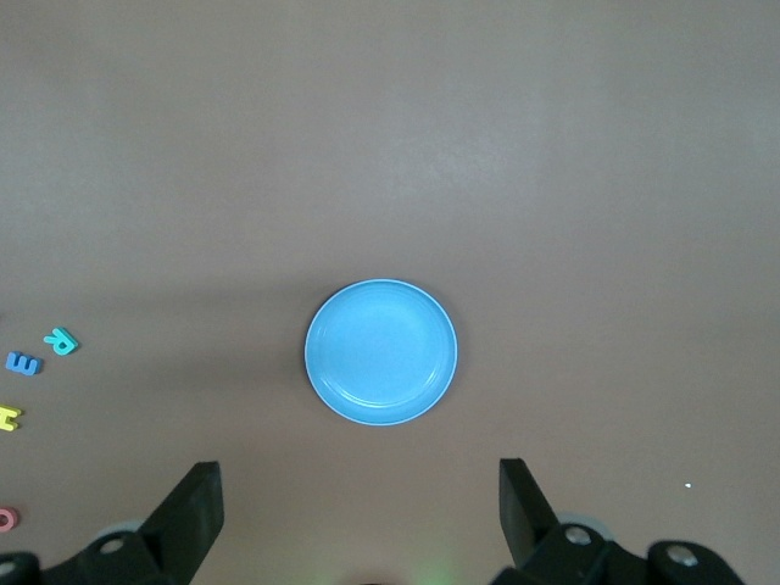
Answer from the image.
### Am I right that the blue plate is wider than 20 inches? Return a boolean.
False

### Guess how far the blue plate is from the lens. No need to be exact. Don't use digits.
Twenty-five inches

